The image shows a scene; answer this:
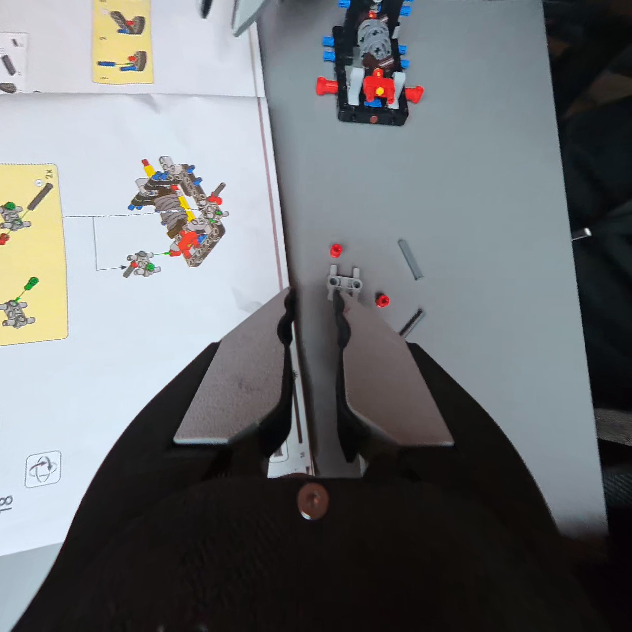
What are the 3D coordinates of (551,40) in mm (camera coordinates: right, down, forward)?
(355, -414, 399)

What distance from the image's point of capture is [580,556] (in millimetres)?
170

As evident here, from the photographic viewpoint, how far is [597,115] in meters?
0.265

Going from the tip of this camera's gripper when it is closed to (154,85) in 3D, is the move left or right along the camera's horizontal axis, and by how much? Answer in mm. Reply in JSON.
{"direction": "left", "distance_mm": 116}

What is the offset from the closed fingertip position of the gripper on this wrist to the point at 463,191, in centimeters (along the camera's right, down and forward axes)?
(11.9, -8.5, 6.1)

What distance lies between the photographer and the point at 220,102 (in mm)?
183

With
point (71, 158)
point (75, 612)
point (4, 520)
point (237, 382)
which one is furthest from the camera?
point (71, 158)

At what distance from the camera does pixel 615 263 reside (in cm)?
22.2

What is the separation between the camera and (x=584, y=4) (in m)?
0.302

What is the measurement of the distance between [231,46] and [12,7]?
0.492 ft

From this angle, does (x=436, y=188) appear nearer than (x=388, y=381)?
No

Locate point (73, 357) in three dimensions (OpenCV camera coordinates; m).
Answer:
(-0.139, 0.024, 0.152)

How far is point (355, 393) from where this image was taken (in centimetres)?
7.6

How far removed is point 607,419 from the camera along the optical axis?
68.7 centimetres

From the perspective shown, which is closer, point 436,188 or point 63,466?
point 63,466

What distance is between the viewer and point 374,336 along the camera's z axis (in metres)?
0.098

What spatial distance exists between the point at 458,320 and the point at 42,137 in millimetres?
295

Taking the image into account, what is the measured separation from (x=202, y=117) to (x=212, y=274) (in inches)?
4.31

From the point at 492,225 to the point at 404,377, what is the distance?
0.639 ft

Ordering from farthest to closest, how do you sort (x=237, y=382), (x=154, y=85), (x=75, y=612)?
(x=154, y=85) > (x=237, y=382) > (x=75, y=612)

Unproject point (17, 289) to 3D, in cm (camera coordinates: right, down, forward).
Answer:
(-17.3, -1.6, 15.4)

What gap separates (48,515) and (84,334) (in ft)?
0.312

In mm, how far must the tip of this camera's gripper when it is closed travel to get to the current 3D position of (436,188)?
141

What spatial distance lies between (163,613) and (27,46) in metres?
0.322

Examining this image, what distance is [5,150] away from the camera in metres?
0.159

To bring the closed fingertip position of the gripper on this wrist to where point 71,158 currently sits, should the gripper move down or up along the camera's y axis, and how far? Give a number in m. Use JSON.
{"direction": "up", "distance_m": 0.083}
